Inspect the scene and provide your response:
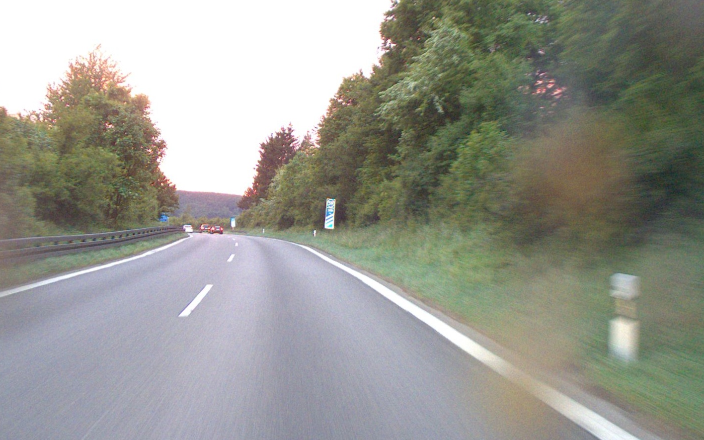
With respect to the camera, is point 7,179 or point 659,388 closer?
point 659,388

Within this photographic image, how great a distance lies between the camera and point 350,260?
29.5m

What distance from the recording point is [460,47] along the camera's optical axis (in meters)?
38.9

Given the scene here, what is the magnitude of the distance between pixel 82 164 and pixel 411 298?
30.6 m

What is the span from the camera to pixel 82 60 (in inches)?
2887

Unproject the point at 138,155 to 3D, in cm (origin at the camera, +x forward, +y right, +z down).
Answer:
(5311, -1430, -409)

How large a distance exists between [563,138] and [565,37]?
2.85 metres

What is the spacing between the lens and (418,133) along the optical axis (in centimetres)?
4196

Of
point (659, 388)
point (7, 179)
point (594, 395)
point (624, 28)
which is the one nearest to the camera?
point (659, 388)

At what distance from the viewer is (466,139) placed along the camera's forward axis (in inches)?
1440

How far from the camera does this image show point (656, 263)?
11690mm

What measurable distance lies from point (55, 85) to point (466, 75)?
45.8 m

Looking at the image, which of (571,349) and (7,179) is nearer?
(571,349)

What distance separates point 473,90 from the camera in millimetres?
36025

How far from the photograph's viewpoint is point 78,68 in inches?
2900

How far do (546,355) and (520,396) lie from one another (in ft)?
7.00

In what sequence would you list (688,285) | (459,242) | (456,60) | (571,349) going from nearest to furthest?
(571,349) < (688,285) < (459,242) < (456,60)

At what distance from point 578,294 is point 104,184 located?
118 ft

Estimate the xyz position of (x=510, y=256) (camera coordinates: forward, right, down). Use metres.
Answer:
(18.35, 3.59, 0.78)

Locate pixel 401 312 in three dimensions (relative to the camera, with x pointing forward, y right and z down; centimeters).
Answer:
(1351, 83, 148)

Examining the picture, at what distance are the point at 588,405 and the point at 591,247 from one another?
9.13 metres

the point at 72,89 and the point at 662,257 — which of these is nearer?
the point at 662,257

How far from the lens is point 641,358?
323 inches
